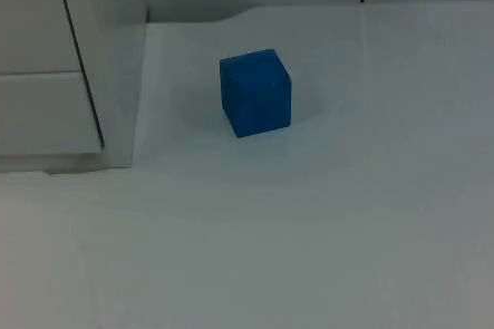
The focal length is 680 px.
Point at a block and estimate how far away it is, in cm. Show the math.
Location: (254, 90)
Edge pixels: (248, 54), (265, 131)
Apparent size = √((265 − 248)² + (131 − 54)²) = 79 px
Real size ≈ 6.6 cm
Distance from the camera = focal length × real size / apparent size = 680 × 6.6 / 79 = 56.8 cm
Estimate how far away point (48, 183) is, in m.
0.566
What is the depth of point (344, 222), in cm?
52.0
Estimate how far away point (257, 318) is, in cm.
46.7
